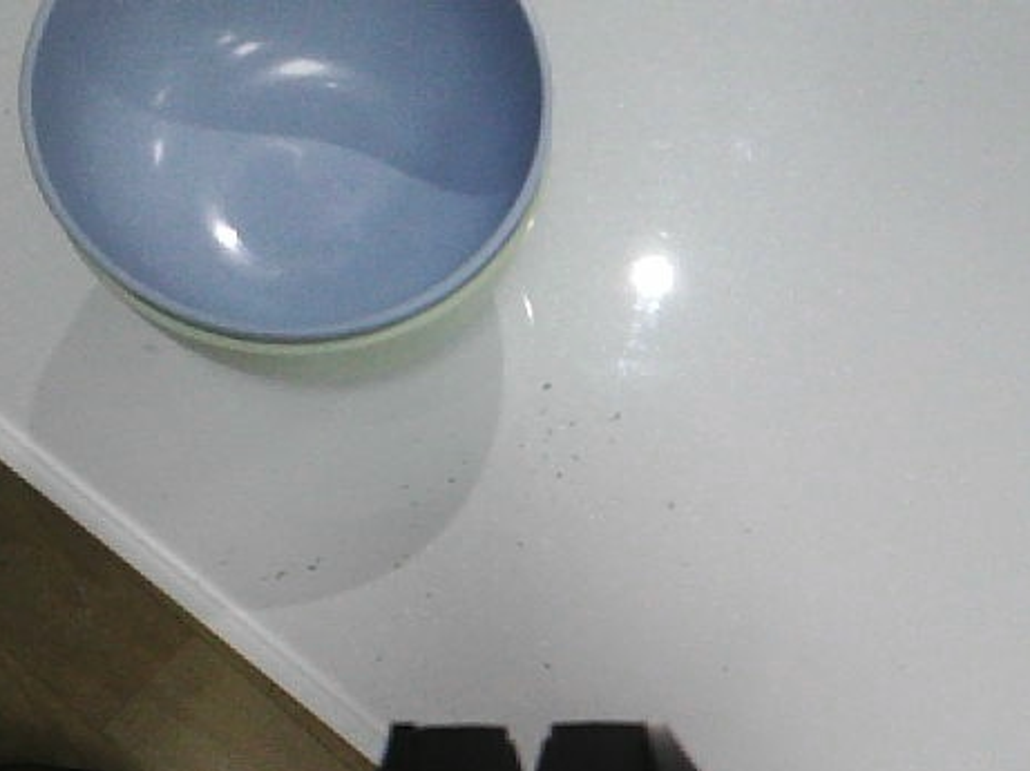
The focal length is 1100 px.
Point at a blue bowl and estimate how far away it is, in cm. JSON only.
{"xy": [282, 146], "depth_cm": 34.1}
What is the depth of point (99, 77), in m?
0.303
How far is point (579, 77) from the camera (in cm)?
38.1
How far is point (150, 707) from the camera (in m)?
1.049
